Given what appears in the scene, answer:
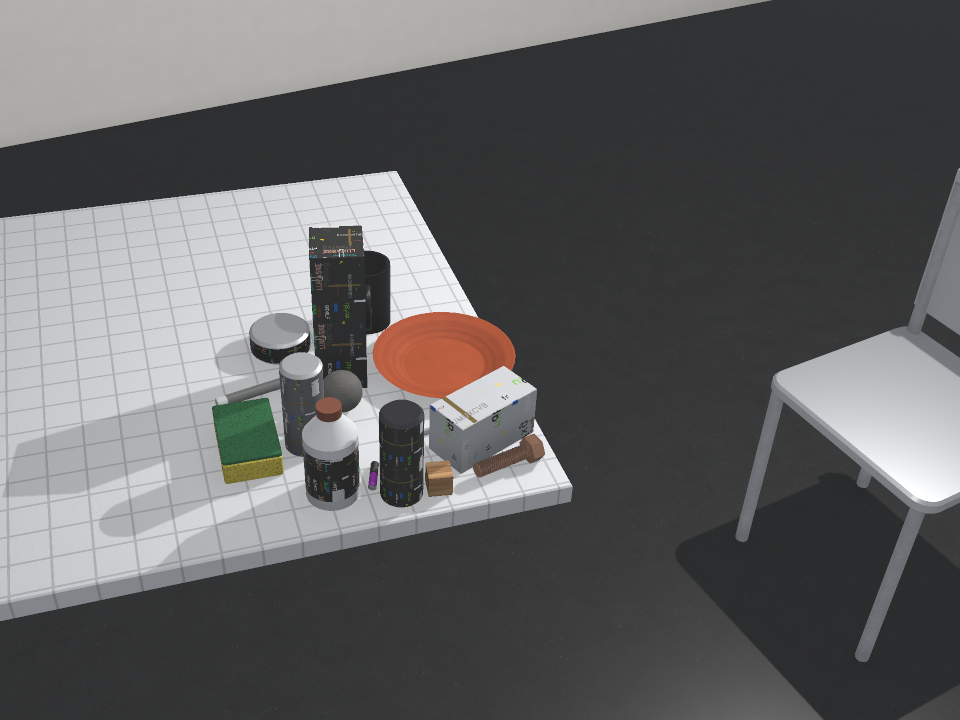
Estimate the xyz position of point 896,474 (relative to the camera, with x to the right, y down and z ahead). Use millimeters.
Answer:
(774, 213, 2137)

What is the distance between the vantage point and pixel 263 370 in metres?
1.608

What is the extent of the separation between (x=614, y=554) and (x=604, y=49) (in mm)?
2890

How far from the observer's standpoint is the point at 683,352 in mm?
3183

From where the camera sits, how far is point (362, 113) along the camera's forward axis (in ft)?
14.054

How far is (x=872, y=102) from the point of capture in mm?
4548

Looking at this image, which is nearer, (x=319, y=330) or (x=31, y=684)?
(x=319, y=330)

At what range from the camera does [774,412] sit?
93.91 inches

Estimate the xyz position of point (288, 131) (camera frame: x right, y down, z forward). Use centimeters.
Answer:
(-69.0, -82.3, 414.3)

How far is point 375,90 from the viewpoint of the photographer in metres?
4.448

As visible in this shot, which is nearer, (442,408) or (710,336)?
(442,408)

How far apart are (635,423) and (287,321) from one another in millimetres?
1471

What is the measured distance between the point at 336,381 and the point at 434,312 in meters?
0.245

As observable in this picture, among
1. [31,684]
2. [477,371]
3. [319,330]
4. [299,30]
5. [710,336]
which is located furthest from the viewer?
[299,30]

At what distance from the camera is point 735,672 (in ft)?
7.641

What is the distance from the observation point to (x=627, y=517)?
104.95 inches

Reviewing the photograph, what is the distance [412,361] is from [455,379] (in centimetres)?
7.2
